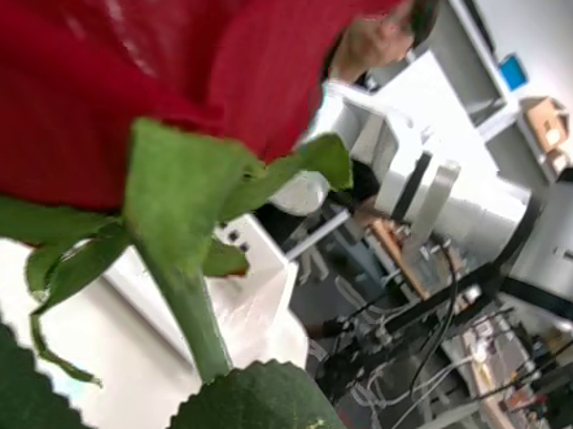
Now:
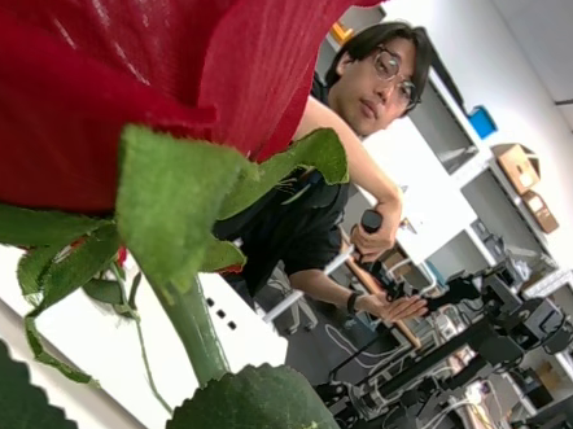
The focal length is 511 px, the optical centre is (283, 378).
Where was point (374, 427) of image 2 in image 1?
[377, 359]
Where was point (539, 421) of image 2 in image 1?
[543, 383]
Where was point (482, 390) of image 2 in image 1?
[488, 350]
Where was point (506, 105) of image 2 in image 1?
[540, 55]
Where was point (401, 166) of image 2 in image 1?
[424, 113]
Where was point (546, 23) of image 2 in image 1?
out of view
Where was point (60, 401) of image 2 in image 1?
[79, 297]
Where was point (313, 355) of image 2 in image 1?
[321, 306]
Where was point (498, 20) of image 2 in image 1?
out of view
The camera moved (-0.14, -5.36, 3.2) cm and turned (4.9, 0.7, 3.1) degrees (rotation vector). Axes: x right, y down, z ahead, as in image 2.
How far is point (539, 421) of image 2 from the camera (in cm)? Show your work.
Match in image 1: (543, 383)
Lens distortion: small
Corrected for the turn = (543, 383) rotated by (-4.9, -0.7, -3.1) degrees = (537, 413)
Disparity in y = 413 - 421 = -8 px, too small to triangulate
Depth ≈ 305.2 cm
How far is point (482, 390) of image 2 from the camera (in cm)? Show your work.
Match in image 1: (488, 350)
Lens distortion: small
Corrected for the turn = (488, 350) rotated by (-4.9, -0.7, -3.1) degrees = (480, 383)
Disparity in y = 383 - 390 = -7 px, too small to triangulate
Depth ≈ 327.9 cm
